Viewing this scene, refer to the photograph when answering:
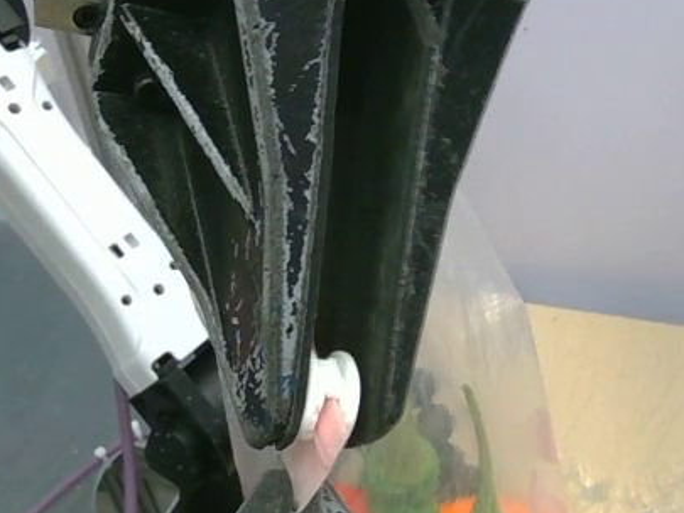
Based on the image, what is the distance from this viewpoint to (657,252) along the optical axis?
0.60 m

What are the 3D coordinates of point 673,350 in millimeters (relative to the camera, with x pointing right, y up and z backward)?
(255, -73, -574)

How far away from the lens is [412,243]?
0.11 metres

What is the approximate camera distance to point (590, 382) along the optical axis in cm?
55.4

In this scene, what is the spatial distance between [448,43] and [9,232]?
2.608ft

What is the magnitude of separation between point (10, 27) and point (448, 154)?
13.95 inches

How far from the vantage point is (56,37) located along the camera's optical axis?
61.4 centimetres

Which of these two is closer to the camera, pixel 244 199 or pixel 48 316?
pixel 244 199

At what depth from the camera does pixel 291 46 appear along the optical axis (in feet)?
0.34

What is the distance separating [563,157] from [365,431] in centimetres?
50.4

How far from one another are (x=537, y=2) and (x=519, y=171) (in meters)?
0.13

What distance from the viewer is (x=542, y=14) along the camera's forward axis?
52.5cm

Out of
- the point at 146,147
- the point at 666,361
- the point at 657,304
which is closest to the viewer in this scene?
the point at 146,147

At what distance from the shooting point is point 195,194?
0.446 feet

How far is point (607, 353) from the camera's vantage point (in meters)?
0.58

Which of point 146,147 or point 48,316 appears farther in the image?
point 48,316

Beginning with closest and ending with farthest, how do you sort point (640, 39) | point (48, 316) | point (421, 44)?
point (421, 44), point (640, 39), point (48, 316)

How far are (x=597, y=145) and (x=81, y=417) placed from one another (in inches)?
17.59

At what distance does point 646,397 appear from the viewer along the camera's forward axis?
0.54 meters

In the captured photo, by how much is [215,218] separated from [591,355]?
503 mm

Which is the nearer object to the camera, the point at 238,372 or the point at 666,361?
the point at 238,372

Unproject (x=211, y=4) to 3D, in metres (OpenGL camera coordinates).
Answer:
(-0.023, 0.044, -0.131)

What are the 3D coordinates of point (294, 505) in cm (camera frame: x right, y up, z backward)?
(-0.7, -3.8, -11.1)
